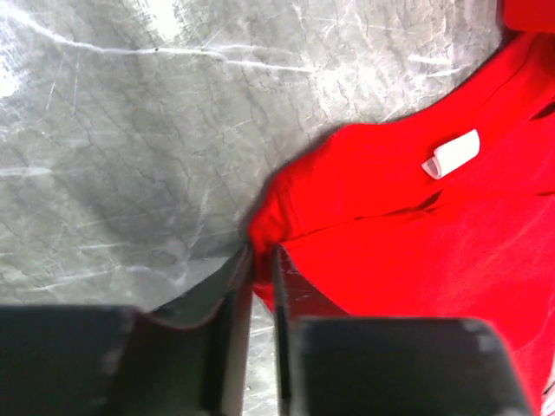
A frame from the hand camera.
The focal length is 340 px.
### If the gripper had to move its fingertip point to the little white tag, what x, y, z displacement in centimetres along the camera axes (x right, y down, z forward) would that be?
(9.3, -4.5, 1.7)

